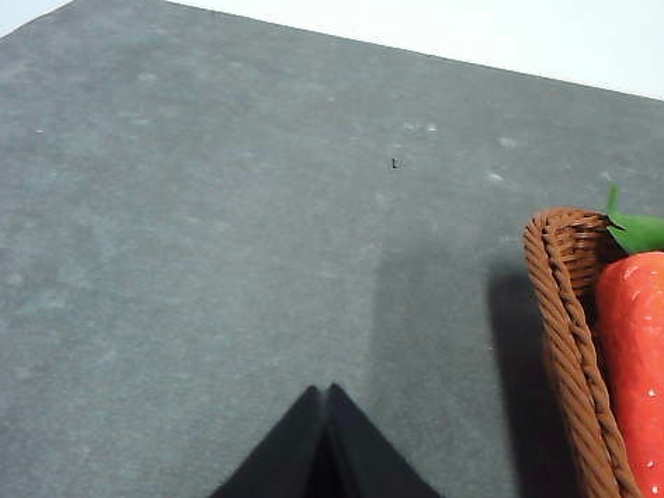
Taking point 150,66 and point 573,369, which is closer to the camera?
point 573,369

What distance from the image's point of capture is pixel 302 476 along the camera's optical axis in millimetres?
90

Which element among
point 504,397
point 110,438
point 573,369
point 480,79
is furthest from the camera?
point 480,79

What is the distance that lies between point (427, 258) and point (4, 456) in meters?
0.244

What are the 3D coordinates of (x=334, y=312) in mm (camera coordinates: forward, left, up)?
(332, -1, -33)

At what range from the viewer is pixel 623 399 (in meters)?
0.252

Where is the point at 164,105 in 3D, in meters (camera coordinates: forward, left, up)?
(0.500, 0.131, 0.112)

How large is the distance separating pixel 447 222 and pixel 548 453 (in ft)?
0.604

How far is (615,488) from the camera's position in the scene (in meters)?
0.186

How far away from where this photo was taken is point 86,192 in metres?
0.382

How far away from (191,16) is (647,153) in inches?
19.12

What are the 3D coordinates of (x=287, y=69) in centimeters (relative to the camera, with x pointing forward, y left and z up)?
(61.3, 4.3, 17.3)

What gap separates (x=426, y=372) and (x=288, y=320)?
2.85 inches

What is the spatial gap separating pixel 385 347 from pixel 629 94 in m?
0.557

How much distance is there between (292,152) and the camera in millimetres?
472

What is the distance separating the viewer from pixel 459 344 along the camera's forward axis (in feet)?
1.073

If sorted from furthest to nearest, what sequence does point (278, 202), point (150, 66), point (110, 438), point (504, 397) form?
1. point (150, 66)
2. point (278, 202)
3. point (504, 397)
4. point (110, 438)

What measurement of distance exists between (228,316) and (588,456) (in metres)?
0.179

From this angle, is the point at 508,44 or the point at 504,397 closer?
the point at 504,397

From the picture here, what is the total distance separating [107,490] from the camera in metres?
0.231

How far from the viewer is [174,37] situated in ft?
2.086

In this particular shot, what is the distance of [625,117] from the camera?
65.9 centimetres

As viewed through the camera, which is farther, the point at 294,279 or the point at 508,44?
the point at 508,44
